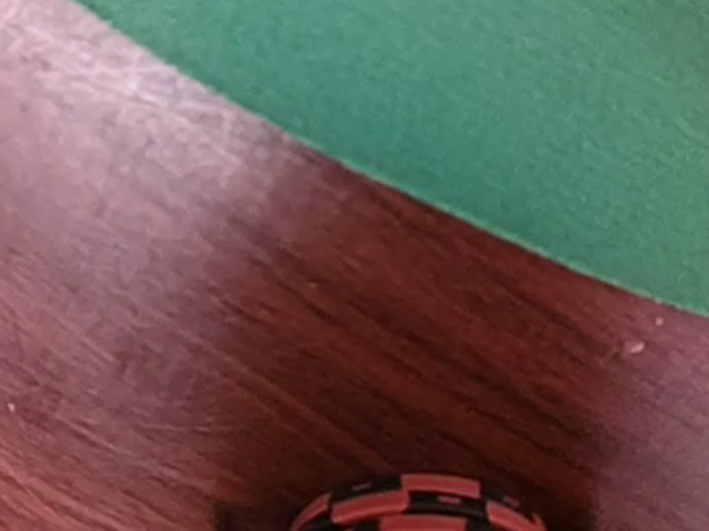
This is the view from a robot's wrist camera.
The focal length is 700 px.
By my estimate, pixel (66, 242) is eight centimetres from the camera.
Along the camera's viewing axis, pixel (367, 113) is six centimetres out.
Pixel (246, 21) and pixel (601, 195) are four centimetres apart.
Pixel (318, 218) lies at roughly seven centimetres from the camera.
From the viewpoint of this photo, pixel (119, 48) is seven centimetres away.
The direct distance between pixel (318, 218) and pixel (119, 48) works out to three centimetres.
